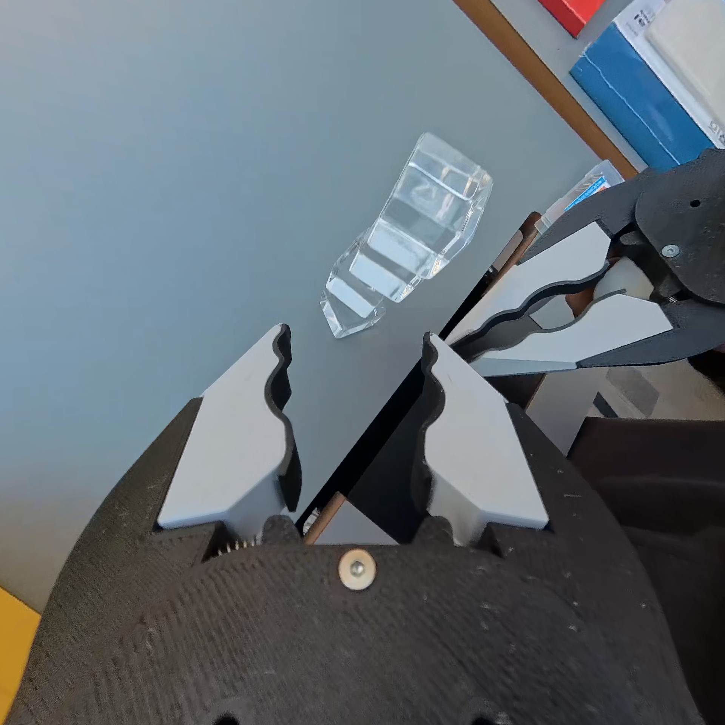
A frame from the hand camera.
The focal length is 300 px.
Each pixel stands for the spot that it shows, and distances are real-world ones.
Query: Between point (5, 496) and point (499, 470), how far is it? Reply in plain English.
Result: Best guess: 27.7 cm.
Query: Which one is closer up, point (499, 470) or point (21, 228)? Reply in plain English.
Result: That's point (499, 470).
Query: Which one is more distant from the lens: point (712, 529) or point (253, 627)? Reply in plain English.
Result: Point (712, 529), I'd say.
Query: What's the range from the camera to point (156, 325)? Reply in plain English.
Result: Around 22.3 cm.
